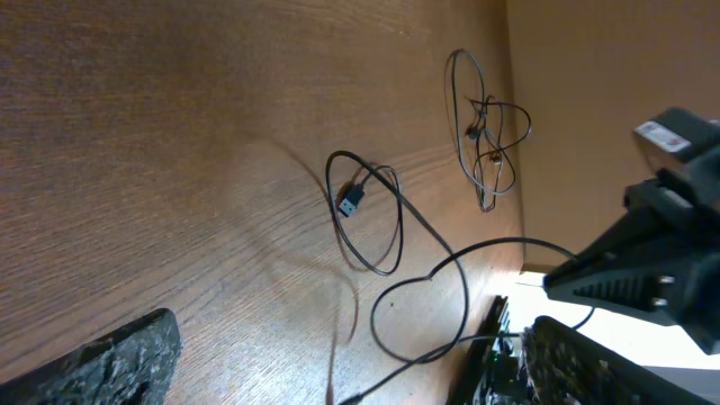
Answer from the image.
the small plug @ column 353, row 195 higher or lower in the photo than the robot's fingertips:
higher
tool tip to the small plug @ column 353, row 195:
0.226 m
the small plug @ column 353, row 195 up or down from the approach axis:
down
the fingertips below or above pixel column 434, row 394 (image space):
above
